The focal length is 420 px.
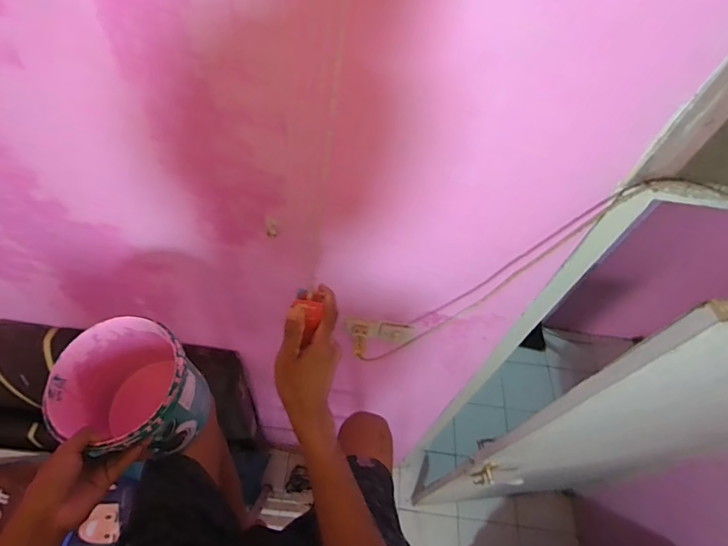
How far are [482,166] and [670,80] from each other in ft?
0.849

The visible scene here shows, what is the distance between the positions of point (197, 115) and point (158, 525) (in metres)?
0.570

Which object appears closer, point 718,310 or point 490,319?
point 718,310

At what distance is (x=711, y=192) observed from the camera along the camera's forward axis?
2.095 feet

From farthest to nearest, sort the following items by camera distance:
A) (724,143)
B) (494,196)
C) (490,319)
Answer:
(490,319), (494,196), (724,143)

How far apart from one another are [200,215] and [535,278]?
2.164ft

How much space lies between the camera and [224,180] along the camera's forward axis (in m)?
0.713

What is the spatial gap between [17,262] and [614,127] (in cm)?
134.0

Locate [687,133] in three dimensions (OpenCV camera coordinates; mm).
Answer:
(412, -179, 581)

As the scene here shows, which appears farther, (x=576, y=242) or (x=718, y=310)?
(x=576, y=242)

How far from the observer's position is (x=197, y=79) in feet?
1.831

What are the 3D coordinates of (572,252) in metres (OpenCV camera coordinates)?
(0.367, -0.035, 0.789)

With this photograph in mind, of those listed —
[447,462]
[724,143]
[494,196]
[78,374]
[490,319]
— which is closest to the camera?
[78,374]

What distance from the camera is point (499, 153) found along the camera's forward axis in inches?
27.84

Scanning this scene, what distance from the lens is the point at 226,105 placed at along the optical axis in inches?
23.03

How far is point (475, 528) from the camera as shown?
2.201 meters

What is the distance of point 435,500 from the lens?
2.258m

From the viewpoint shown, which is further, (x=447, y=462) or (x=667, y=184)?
(x=447, y=462)

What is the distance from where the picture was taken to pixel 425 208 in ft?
2.663

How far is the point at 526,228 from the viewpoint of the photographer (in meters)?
0.766

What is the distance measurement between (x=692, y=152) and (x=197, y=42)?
65.8cm

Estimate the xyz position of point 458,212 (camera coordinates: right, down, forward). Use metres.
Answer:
(0.171, -0.111, 0.802)

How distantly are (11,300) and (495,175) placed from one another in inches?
55.06
